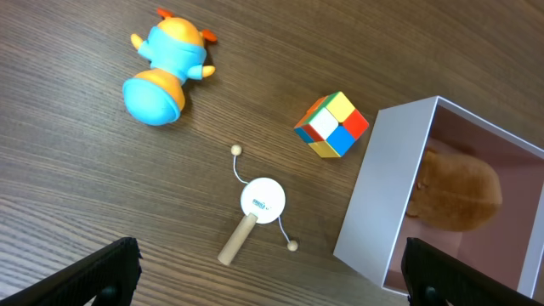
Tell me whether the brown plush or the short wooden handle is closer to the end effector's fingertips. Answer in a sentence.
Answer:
Go with the short wooden handle.
